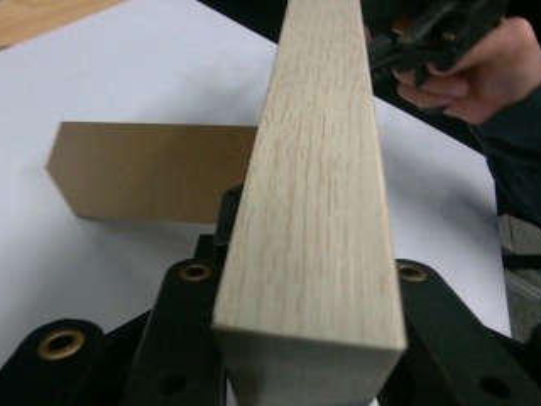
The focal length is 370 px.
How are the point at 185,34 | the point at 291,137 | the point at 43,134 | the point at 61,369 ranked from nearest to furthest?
the point at 61,369 < the point at 291,137 < the point at 43,134 < the point at 185,34

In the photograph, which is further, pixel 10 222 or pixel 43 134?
pixel 43 134

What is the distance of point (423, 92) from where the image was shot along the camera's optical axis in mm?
290

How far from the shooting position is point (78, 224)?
9.18 inches

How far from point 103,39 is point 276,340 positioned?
410 millimetres

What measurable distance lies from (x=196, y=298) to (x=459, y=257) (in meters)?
0.345

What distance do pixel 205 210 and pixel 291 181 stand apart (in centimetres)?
13.8

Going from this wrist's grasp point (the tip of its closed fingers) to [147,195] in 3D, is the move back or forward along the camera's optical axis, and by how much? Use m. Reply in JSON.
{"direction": "forward", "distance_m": 0.093}

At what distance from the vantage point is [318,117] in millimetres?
80

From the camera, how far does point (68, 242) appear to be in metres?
0.223

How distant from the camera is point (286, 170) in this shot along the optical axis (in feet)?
0.226

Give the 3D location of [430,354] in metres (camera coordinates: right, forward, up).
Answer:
(0.024, 0.058, -0.023)

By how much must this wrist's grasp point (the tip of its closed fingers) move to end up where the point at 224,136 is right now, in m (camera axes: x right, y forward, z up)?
(-0.027, 0.078, 0.043)

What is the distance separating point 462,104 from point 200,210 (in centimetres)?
23.3

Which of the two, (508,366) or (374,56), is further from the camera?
(374,56)

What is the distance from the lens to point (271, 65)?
46.1cm

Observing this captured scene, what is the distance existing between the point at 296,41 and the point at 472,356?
8.9 centimetres

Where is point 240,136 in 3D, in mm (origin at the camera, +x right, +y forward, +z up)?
(-16, 191, 35)

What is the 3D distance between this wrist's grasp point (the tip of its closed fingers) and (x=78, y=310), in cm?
15.1

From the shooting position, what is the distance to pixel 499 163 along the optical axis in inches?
14.57

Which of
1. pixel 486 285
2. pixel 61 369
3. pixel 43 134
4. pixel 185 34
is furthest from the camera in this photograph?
pixel 185 34

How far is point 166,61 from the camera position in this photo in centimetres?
38.5

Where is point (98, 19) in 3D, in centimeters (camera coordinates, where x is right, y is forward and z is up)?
(-18.8, 38.8, 20.1)

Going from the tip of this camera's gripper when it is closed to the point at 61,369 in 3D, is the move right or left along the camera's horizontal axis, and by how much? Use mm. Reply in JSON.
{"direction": "left", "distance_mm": 33}

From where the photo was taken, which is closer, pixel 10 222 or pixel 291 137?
pixel 291 137

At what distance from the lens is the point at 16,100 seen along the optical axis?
0.277 m
